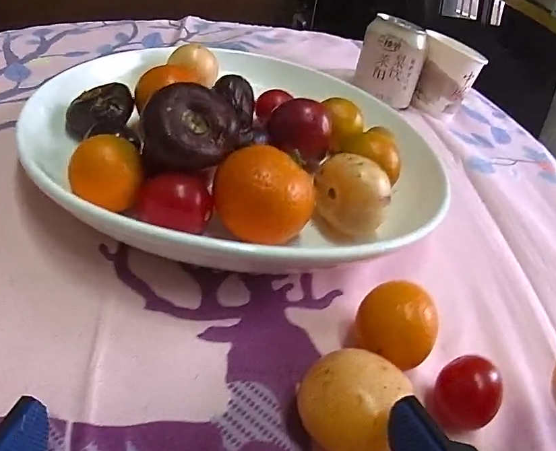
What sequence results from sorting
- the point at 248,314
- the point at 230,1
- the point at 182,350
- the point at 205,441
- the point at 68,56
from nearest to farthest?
the point at 205,441 → the point at 182,350 → the point at 248,314 → the point at 68,56 → the point at 230,1

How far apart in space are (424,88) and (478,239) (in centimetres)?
22.1

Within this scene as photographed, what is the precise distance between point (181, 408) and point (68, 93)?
216 millimetres

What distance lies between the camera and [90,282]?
16.2 centimetres

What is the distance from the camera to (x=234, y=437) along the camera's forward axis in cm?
12.7

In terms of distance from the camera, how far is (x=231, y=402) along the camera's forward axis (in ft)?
0.45

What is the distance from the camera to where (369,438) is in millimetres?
115

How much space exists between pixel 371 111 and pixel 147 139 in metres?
0.20

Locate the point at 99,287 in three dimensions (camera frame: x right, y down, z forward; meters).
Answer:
(-0.074, 0.025, 0.161)

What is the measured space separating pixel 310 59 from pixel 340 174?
32.5 cm

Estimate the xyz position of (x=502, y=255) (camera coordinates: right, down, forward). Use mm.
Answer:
(152, 15, 250)

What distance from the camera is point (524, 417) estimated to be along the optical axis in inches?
6.21

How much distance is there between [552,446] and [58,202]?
249mm

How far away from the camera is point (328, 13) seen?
3.287 ft

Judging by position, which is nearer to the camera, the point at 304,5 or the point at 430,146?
the point at 430,146

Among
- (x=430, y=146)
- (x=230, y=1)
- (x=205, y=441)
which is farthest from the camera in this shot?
(x=230, y=1)

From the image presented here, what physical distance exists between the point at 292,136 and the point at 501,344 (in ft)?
0.53

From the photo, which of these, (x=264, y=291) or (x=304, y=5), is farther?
(x=304, y=5)

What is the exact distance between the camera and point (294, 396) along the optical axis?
14.5 centimetres

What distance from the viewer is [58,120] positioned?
0.23 meters

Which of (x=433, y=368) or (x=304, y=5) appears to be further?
(x=304, y=5)

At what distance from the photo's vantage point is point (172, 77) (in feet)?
0.76

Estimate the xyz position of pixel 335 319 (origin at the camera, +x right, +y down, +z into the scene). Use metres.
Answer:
(0.026, 0.040, 0.178)
